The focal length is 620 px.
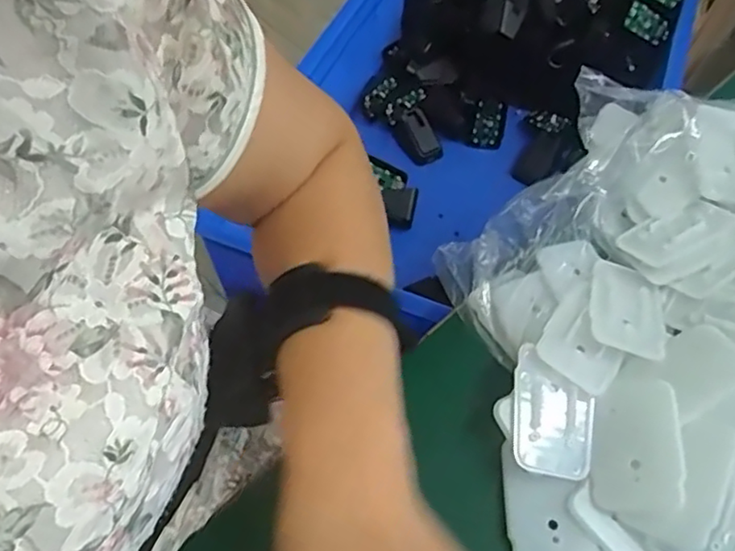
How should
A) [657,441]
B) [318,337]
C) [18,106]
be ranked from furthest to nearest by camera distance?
[657,441]
[318,337]
[18,106]

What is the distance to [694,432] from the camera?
30.8 cm

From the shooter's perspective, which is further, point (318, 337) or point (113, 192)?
point (318, 337)

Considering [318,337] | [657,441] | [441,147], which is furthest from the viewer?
[441,147]

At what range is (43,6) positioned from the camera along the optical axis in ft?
0.527

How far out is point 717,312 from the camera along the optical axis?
0.343 meters

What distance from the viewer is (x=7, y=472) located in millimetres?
179

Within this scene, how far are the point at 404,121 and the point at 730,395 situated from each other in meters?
0.557

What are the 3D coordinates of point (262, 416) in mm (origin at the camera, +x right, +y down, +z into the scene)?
(-52, 71, 311)

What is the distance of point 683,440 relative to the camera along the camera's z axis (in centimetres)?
30.7

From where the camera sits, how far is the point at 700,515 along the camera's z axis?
0.289m

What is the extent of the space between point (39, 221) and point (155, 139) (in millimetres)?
40

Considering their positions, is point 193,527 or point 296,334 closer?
point 296,334

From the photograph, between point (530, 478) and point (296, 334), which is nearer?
point (296, 334)

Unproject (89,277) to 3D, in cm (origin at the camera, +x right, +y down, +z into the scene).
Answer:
(-8.6, 0.1, 19.5)

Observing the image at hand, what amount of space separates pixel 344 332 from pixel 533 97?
624 mm

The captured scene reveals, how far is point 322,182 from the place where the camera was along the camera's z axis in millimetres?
318

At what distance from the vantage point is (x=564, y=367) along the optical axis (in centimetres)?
33.7

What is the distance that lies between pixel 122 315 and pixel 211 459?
158 millimetres

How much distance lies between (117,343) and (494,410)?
0.670 feet

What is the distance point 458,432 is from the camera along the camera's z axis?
0.351 m

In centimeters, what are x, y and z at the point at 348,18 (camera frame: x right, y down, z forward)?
(-2.6, -35.4, 85.4)

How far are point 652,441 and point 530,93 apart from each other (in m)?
0.590
